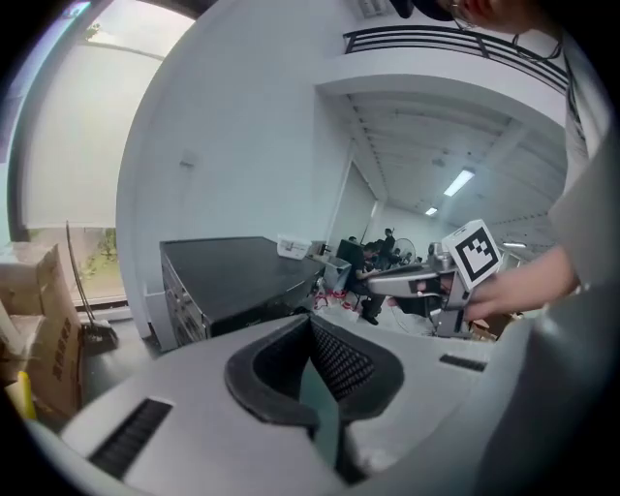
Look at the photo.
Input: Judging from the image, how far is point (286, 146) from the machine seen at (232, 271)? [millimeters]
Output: Close to 1207 mm.
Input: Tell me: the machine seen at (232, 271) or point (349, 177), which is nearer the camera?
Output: the machine seen at (232, 271)
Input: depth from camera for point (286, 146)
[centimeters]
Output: 116 cm.
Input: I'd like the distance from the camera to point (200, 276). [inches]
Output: It's about 14 in away.
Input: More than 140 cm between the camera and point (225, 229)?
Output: No.
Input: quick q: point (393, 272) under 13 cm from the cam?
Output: No.
